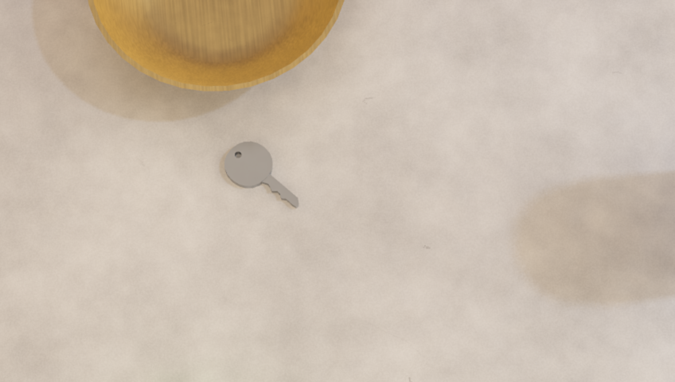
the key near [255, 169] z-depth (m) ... 1.055
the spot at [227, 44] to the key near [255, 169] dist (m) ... 0.079
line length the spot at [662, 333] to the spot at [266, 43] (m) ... 0.276
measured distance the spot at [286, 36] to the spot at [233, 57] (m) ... 0.032
